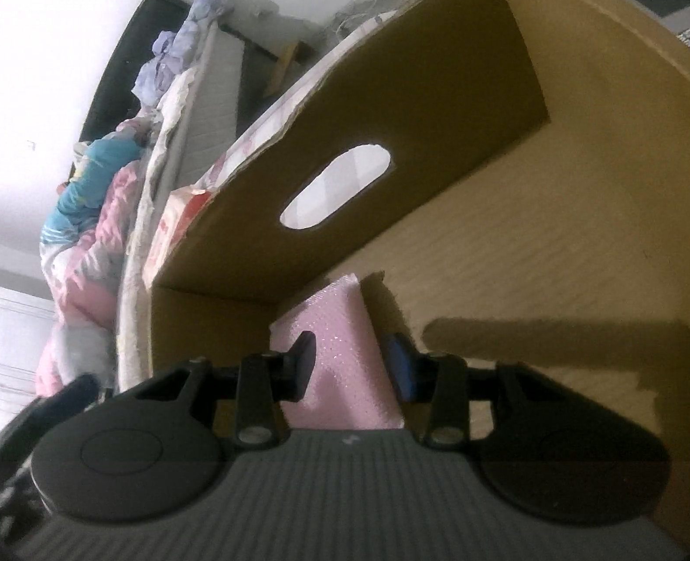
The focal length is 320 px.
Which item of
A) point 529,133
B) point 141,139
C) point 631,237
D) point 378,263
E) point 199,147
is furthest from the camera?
point 141,139

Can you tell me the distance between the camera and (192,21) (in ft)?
3.07

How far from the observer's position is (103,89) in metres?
1.19

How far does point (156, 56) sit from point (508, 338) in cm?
174.0

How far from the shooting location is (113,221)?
2.538ft

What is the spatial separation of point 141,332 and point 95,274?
39.9 cm

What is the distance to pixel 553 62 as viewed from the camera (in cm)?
9.7

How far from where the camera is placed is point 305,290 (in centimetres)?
24.4

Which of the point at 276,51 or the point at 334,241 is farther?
the point at 276,51

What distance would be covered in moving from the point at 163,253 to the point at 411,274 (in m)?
0.36

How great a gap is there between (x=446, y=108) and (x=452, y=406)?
0.411 feet

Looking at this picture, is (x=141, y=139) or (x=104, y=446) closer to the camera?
(x=104, y=446)

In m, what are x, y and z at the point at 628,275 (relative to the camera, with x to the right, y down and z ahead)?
(0.130, 0.000, 0.107)

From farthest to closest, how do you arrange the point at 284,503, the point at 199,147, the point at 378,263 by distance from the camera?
the point at 199,147 → the point at 378,263 → the point at 284,503

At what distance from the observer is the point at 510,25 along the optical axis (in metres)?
0.09

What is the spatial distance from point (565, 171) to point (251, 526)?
0.611 ft

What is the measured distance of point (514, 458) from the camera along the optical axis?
0.05 m

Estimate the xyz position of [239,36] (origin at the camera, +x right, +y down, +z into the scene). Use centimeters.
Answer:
(-53.9, -120.4, 121.8)

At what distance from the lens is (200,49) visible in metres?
0.91

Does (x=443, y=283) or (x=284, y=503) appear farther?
(x=443, y=283)

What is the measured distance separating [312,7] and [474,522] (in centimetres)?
179.6

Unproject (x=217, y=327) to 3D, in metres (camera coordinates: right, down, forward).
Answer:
(-0.091, 0.034, 0.218)

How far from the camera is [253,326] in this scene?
0.24 metres
